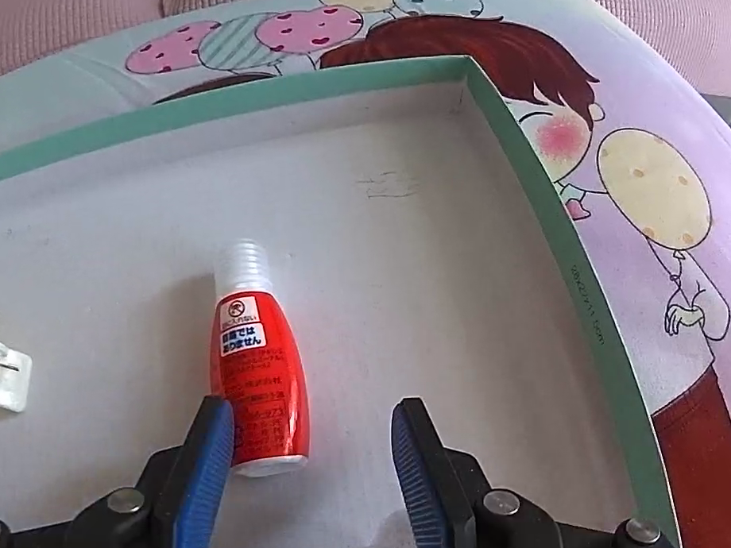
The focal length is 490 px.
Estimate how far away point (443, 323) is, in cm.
15.6
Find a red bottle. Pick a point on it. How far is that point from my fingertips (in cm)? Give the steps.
Where the fingertips would meet: at (311, 416), depth: about 12.9 cm
Red bottle: at (257, 372), depth: about 13.5 cm
Ahead = object depth - fingertip depth = 13.5 - 12.9 = 0.6 cm
Right of the fingertips: about -1.5 cm
Down from the fingertips: about -1.1 cm
Straight-line distance = sqrt(ahead^2 + right^2 + down^2) = sqrt(0.6^2 + (-1.5)^2 + (-1.1)^2) = 2.0 cm
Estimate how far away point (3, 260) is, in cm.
19.3
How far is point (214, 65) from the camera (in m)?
0.248
